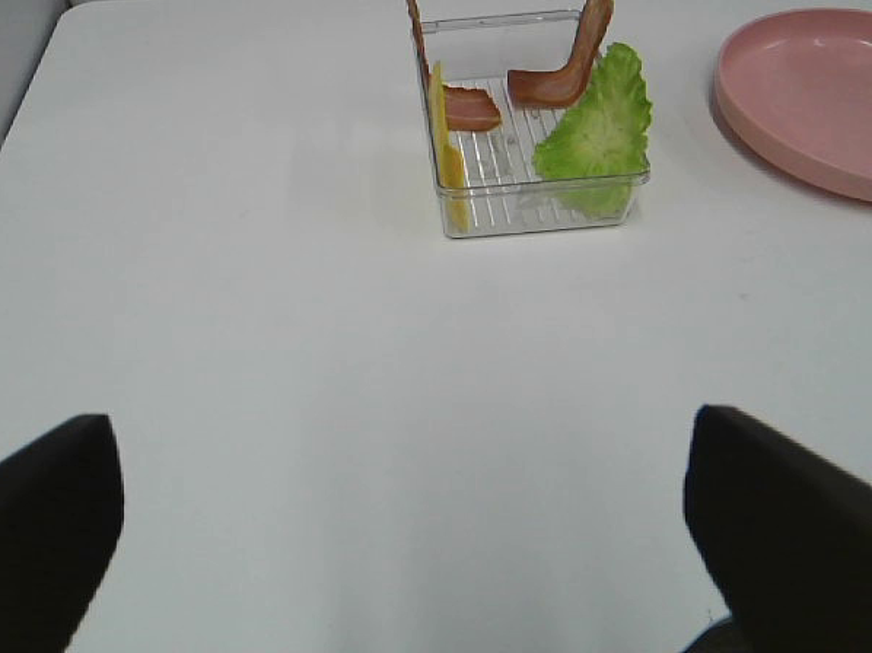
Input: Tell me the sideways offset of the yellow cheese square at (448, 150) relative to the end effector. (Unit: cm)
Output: I need to move sideways to line up with the yellow cheese square at (448, 150), and the move is 3.5 centimeters right.
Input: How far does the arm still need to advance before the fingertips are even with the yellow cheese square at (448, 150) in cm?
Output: Along the gripper's pointing direction, the yellow cheese square at (448, 150) lies ahead of the fingertips by 36.0 centimeters.
